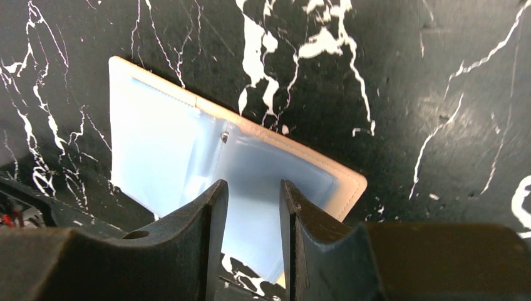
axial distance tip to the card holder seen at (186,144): 0.030m
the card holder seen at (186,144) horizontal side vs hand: left
